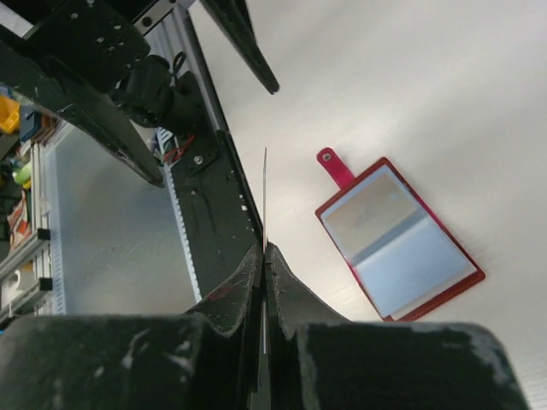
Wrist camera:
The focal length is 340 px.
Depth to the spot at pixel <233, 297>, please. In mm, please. Approximately 88 millimeters.
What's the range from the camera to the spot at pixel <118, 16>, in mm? The depth is 172 millimeters.
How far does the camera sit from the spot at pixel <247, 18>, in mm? Depth: 153 millimeters.
